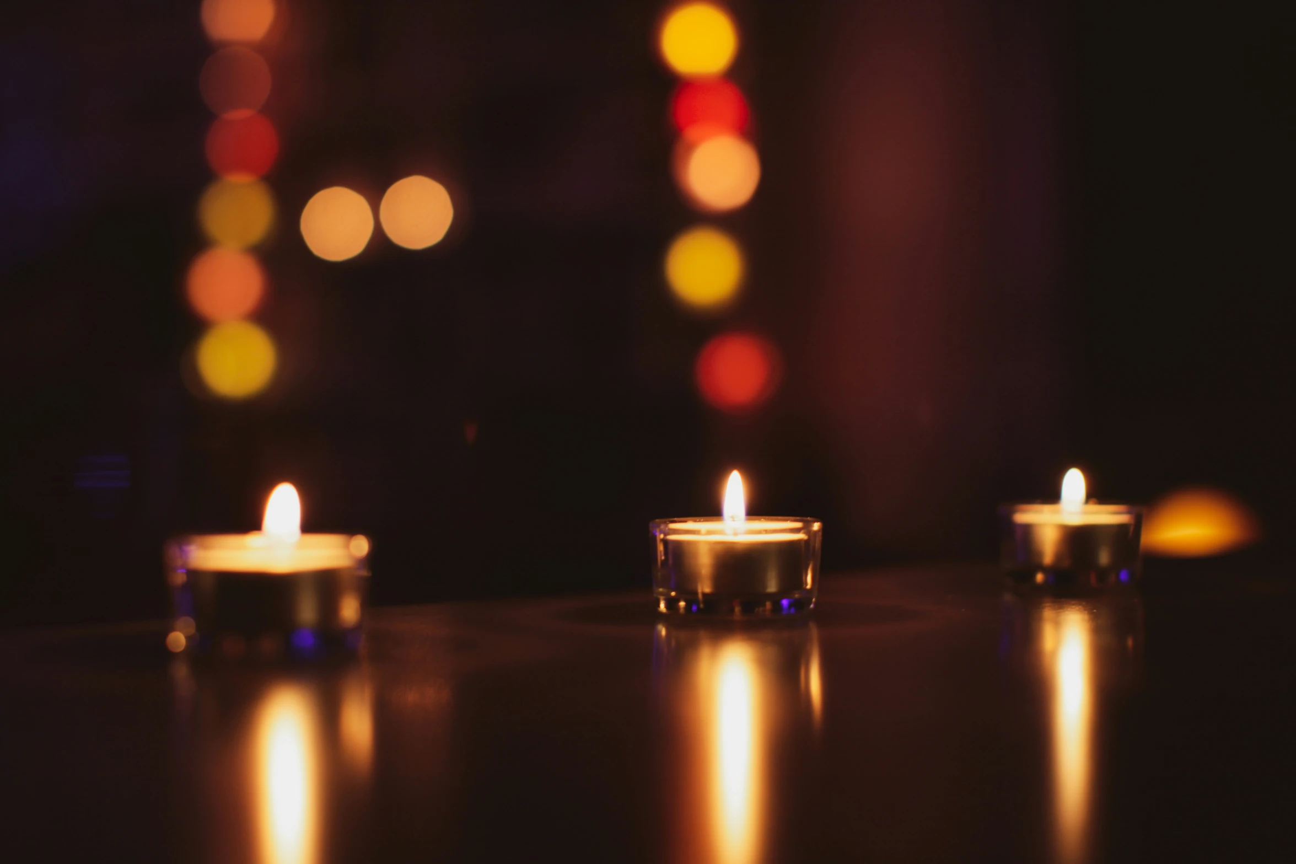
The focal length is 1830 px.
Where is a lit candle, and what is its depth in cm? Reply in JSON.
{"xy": [268, 587], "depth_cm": 46.2}
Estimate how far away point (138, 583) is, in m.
0.537
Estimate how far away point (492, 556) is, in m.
0.601
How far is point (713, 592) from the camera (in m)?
0.519
